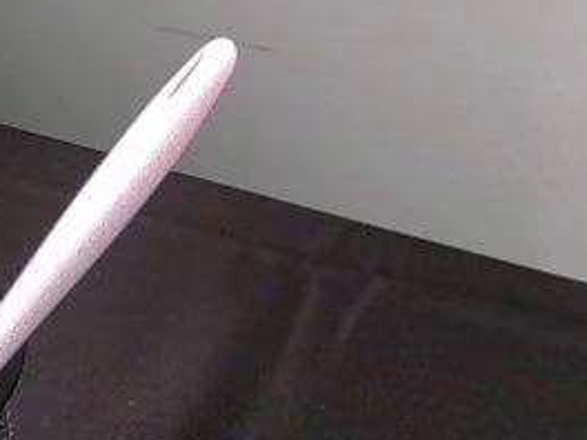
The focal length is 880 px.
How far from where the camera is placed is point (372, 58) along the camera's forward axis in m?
0.731

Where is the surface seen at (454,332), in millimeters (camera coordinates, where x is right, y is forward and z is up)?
(69, 375, -48)

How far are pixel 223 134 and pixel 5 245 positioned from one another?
0.434 m

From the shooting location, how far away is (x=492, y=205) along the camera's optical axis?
76.5 centimetres

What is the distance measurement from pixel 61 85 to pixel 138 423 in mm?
591

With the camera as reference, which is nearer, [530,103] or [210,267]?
[210,267]

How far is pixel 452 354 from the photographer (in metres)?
0.364

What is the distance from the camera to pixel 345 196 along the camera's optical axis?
812 mm

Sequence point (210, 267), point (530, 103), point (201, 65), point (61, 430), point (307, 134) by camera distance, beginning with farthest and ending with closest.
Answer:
1. point (307, 134)
2. point (530, 103)
3. point (210, 267)
4. point (61, 430)
5. point (201, 65)

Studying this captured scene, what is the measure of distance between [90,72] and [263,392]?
565 millimetres

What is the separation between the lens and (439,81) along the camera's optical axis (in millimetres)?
721

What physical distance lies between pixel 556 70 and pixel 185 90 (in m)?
0.583

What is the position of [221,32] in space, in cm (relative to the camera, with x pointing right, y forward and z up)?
(-6.3, 76.7, 16.6)

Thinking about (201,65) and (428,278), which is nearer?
(201,65)

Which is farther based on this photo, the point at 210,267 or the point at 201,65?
the point at 210,267

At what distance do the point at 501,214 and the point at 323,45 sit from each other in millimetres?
215

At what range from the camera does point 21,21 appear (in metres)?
0.833

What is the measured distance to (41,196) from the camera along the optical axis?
1.413 ft

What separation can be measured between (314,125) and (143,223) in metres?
0.382

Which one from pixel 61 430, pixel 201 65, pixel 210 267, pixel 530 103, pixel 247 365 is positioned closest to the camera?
pixel 201 65

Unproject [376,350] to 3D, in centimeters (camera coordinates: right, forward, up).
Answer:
(3.5, 36.5, -5.3)

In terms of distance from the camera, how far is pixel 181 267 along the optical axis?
1.312 ft

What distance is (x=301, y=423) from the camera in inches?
13.09
